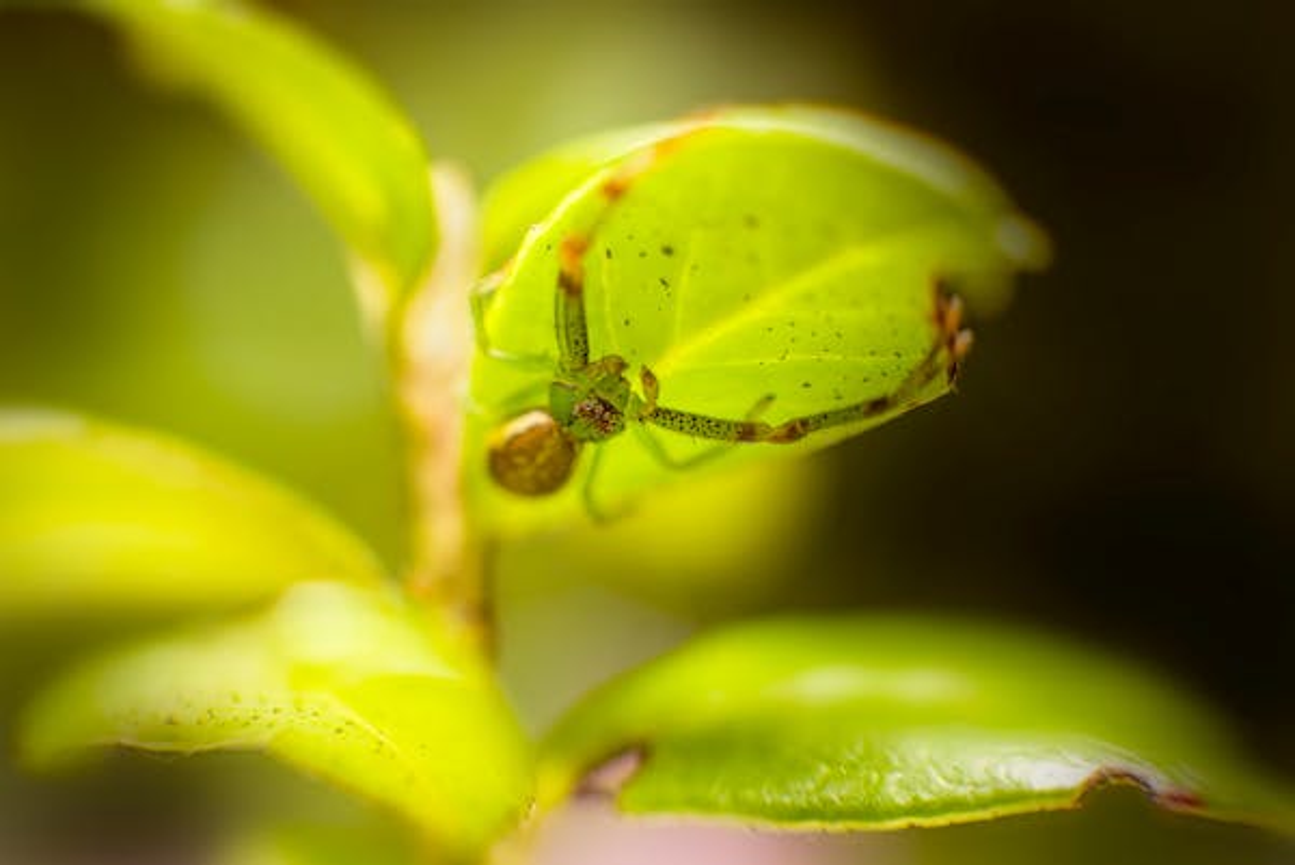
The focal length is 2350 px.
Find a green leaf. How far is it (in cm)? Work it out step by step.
Pixel: (739, 279)
Edge pixels: (480, 357), (1011, 206)
Apparent size = √((1011 - 480)² + (357 - 206)²) = 552 px
Actual size ≈ 2.0 cm
Distance = focal length × actual size / apparent size = 2350 × 2.0 / 552 = 8.5 cm
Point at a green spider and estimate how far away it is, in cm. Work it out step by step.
Pixel: (624, 406)
Edge pixels: (491, 436), (965, 354)
Apparent size = √((965 - 491)² + (436 - 354)²) = 481 px
Actual size ≈ 1.9 cm
Distance = focal length × actual size / apparent size = 2350 × 1.9 / 481 = 9.3 cm
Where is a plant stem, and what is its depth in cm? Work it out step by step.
Pixel: (441, 417)
Edge pixels: (441, 167), (467, 641)
Apparent size = √((467 - 441)² + (641 - 167)²) = 475 px
Actual size ≈ 2.1 cm
Distance = focal length × actual size / apparent size = 2350 × 2.1 / 475 = 10.4 cm
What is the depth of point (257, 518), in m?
0.103
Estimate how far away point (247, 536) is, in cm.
10.3
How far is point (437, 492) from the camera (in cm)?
10.1
